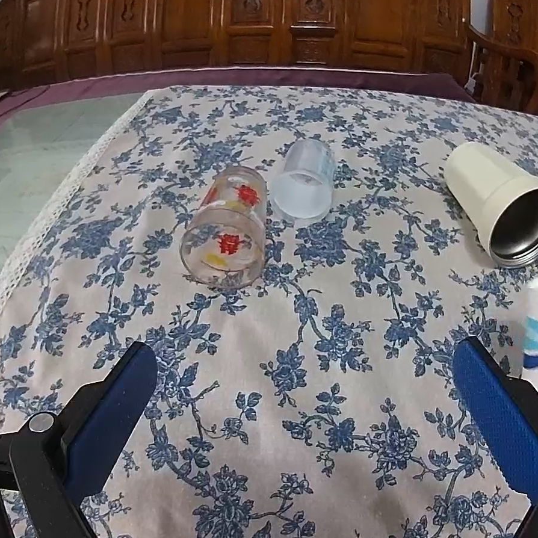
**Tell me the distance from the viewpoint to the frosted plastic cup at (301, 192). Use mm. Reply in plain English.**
The camera sees the frosted plastic cup at (301, 192) at a depth of 353 millimetres.

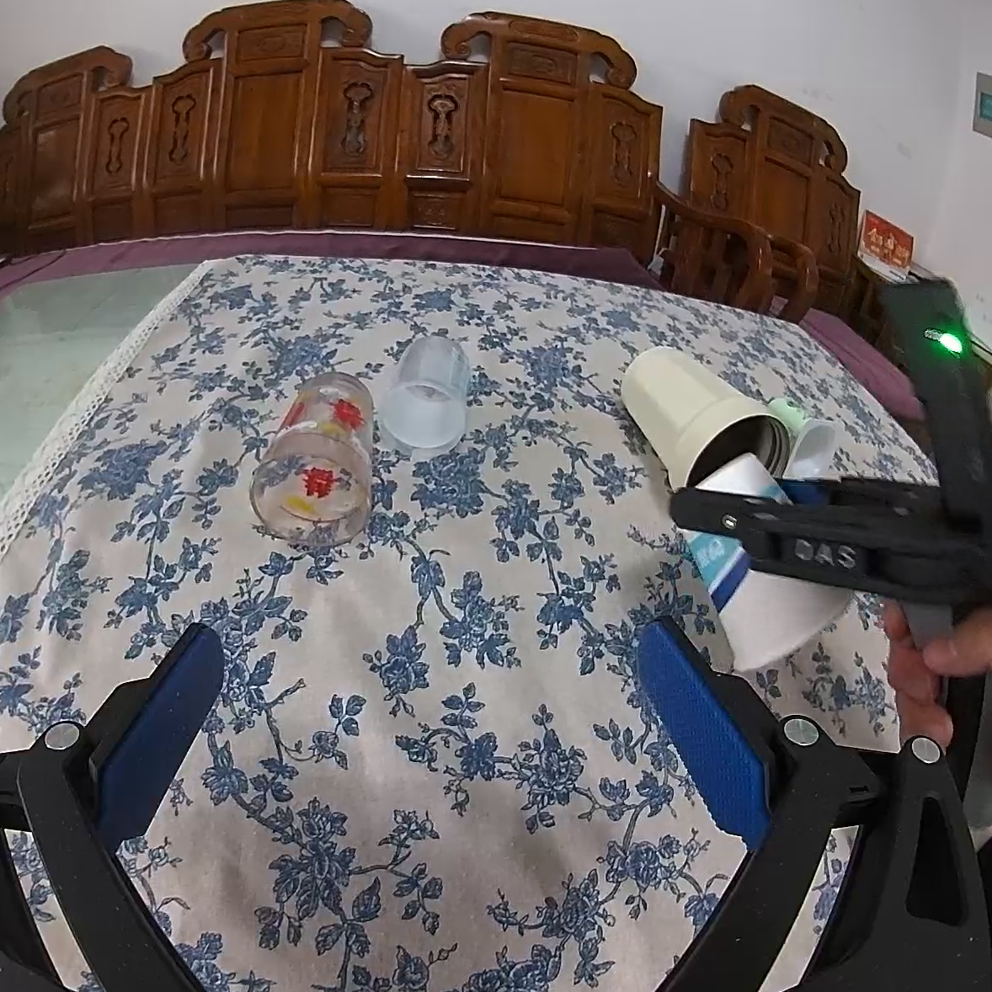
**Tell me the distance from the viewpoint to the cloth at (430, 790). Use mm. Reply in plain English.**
The camera sees the cloth at (430, 790) at a depth of 192 millimetres.

